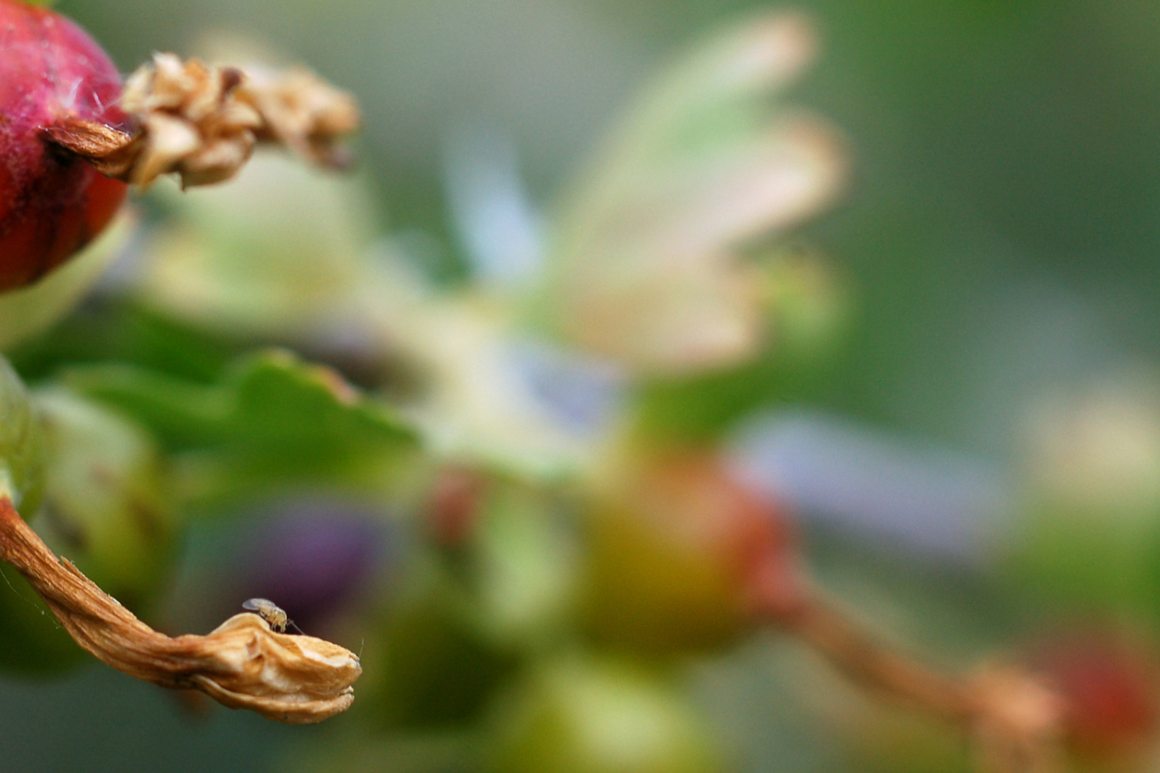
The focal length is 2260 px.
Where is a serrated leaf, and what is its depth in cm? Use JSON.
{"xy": [259, 425], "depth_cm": 8.7}
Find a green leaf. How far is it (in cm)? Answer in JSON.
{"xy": [690, 207], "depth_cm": 10.1}
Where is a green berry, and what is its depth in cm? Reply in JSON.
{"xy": [77, 529], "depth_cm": 7.9}
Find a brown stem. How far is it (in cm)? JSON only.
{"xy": [179, 657], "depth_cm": 6.5}
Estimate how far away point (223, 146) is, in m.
0.07
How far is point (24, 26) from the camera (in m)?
0.07
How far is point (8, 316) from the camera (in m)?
0.08
